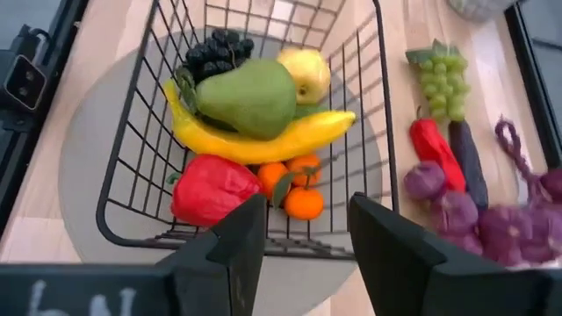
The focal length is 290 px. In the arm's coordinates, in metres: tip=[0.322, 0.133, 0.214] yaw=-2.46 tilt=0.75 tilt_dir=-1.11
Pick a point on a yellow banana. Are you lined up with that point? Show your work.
Yellow banana: pixel (262, 152)
Spot straight below the gripper: (249, 244)
Gap right in the picture ≈ 0.004 m
Gap up in the picture ≈ 0.088 m
Picture right, in the arm's axes = (cos(yaw), sin(yaw)) = (cos(-2.46), sin(-2.46)) = (-0.777, -0.630)
Picture up, in the arm's axes = (-sin(yaw), cos(yaw)) = (0.630, -0.777)
Move = gap right * picture right + gap up * picture up = 0.004 * (-0.777, -0.630) + 0.088 * (0.630, -0.777) = (0.052, -0.071) m
New position = tip + move = (0.322, 0.133) + (0.052, -0.071) = (0.374, 0.062) m
Distance to move = sqrt(0.052^2 + (-0.071)^2) = 0.088 m
Lined up (within 0.02 m)? 0.088 >= 0.02, so no
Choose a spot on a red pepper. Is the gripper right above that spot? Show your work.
Red pepper: pixel (213, 187)
Spot straight below the gripper: (249, 244)
Gap right in the picture ≈ -0.042 m
Gap up in the picture ≈ 0.044 m
Picture right, in the arm's axes = (cos(yaw), sin(yaw)) = (cos(-2.46), sin(-2.46)) = (-0.777, -0.630)
Picture up, in the arm's axes = (-sin(yaw), cos(yaw)) = (0.630, -0.777)
Move = gap right * picture right + gap up * picture up = -0.042 * (-0.777, -0.630) + 0.044 * (0.630, -0.777) = (0.060, -0.008) m
New position = tip + move = (0.322, 0.133) + (0.060, -0.008) = (0.382, 0.125) m
Distance to move = sqrt(0.060^2 + (-0.008)^2) = 0.061 m
Lined up (within 0.02 m)? 0.061 >= 0.02, so no
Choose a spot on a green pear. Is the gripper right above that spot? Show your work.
Green pear: pixel (248, 95)
Spot straight below the gripper: (249, 244)
Gap right in the picture ≈ -0.017 m
Gap up in the picture ≈ 0.119 m
Picture right, in the arm's axes = (cos(yaw), sin(yaw)) = (cos(-2.46), sin(-2.46)) = (-0.777, -0.630)
Picture up, in the arm's axes = (-sin(yaw), cos(yaw)) = (0.630, -0.777)
Move = gap right * picture right + gap up * picture up = -0.017 * (-0.777, -0.630) + 0.119 * (0.630, -0.777) = (0.088, -0.082) m
New position = tip + move = (0.322, 0.133) + (0.088, -0.082) = (0.410, 0.051) m
Distance to move = sqrt(0.088^2 + (-0.082)^2) = 0.120 m
Lined up (within 0.02 m)? 0.120 >= 0.02, so no
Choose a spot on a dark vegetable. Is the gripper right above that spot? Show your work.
Dark vegetable: pixel (469, 163)
Spot straight below the gripper: (249, 244)
Gap right in the picture ≈ 0.297 m
Gap up in the picture ≈ 0.111 m
Picture right, in the arm's axes = (cos(yaw), sin(yaw)) = (cos(-2.46), sin(-2.46)) = (-0.777, -0.630)
Picture up, in the arm's axes = (-sin(yaw), cos(yaw)) = (0.630, -0.777)
Move = gap right * picture right + gap up * picture up = 0.297 * (-0.777, -0.630) + 0.111 * (0.630, -0.777) = (-0.161, -0.273) m
New position = tip + move = (0.322, 0.133) + (-0.161, -0.273) = (0.161, -0.140) m
Distance to move = sqrt((-0.161)^2 + (-0.273)^2) = 0.317 m
Lined up (within 0.02 m)? 0.317 >= 0.02, so no
